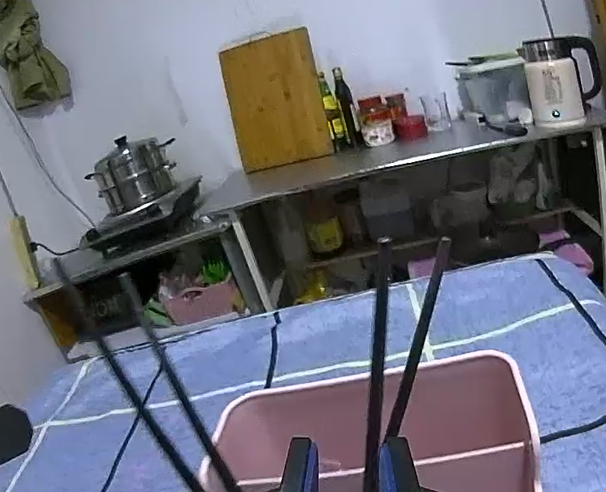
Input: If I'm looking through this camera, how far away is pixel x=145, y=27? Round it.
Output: Approx. 156cm.
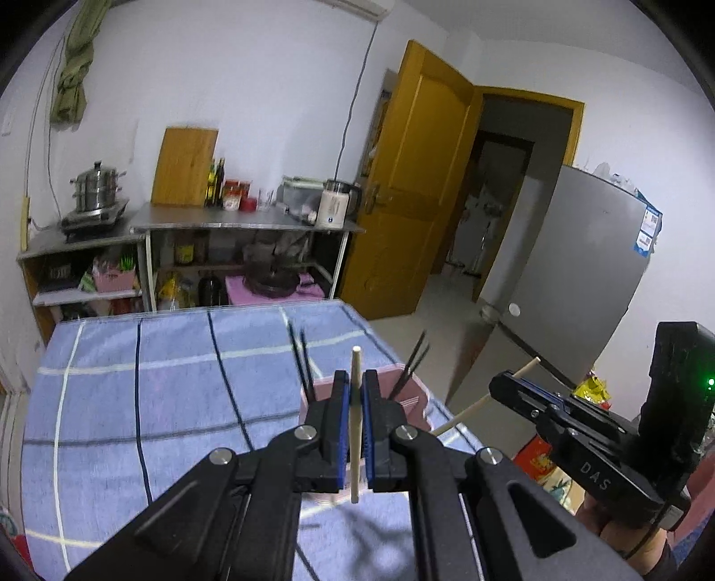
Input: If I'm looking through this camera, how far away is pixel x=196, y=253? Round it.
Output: Approx. 133cm.
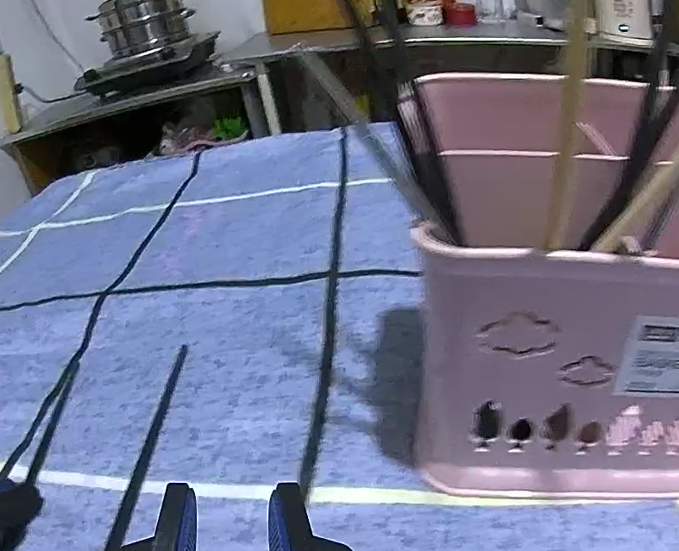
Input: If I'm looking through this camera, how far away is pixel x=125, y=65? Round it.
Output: Approx. 120cm.
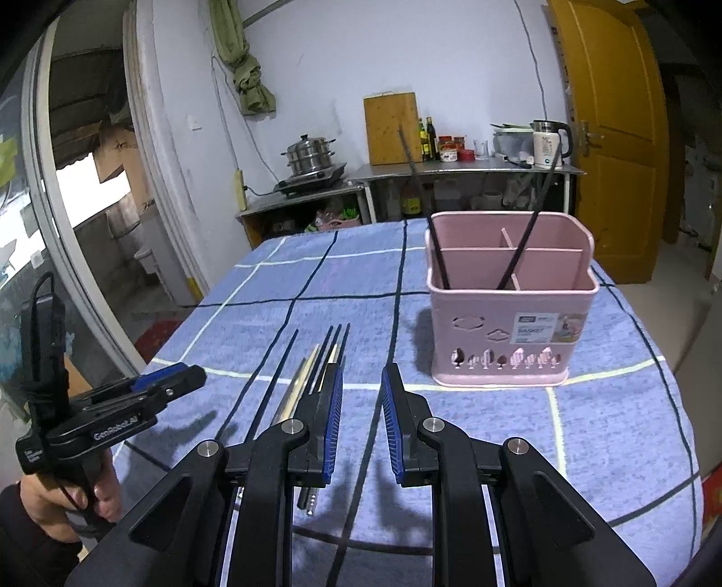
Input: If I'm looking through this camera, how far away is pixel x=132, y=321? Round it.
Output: Approx. 206cm.
